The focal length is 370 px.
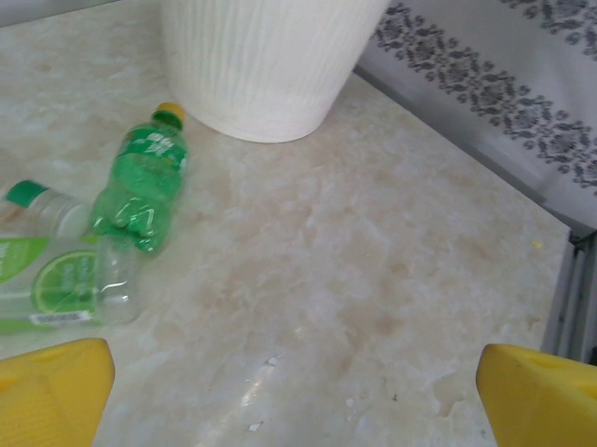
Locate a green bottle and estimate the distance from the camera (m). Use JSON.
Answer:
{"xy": [140, 191], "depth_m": 0.294}

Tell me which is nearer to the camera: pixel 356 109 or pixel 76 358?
pixel 76 358

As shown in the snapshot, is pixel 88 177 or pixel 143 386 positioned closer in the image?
pixel 143 386

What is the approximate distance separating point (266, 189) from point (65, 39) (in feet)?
1.039

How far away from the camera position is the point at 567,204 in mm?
551

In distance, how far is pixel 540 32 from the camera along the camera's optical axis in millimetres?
458

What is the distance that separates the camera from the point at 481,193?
51.2 cm

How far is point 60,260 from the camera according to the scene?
24.6 centimetres

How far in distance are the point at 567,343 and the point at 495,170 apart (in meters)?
0.272

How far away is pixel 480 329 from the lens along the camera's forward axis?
38.3cm

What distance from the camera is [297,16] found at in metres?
0.305

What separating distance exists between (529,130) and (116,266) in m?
0.565

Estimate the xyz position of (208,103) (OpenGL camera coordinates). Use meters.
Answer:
(-0.092, 0.135, -0.402)

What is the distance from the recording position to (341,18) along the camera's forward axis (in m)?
0.319

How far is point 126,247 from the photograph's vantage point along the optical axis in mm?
269

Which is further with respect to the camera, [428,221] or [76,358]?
[428,221]

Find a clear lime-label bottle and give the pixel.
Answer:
(57, 279)

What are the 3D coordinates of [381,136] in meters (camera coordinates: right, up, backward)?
(0.127, 0.128, -0.519)

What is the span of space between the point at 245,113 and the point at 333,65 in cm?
10.5
